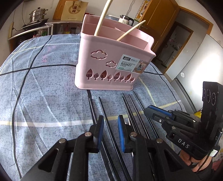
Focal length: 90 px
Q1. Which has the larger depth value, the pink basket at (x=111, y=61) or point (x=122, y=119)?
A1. I'd go with the pink basket at (x=111, y=61).

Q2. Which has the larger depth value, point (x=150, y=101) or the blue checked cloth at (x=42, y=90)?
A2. I'd go with point (x=150, y=101).

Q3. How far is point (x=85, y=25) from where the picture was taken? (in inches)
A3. Close to 4.0in.

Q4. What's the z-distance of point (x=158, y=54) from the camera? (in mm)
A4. Around 2632mm.

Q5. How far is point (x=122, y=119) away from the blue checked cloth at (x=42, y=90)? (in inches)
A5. The distance is about 6.2in.

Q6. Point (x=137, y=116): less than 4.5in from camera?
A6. No

